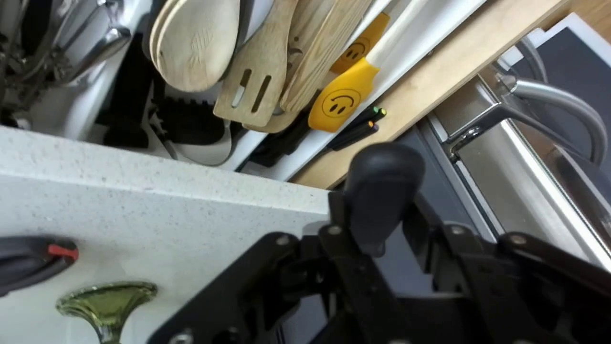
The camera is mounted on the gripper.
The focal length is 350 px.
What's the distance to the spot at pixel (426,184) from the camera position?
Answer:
0.473 meters.
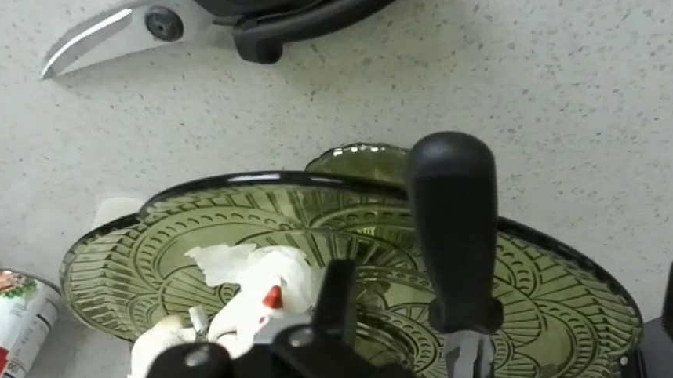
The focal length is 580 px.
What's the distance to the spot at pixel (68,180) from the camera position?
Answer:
0.445 meters.
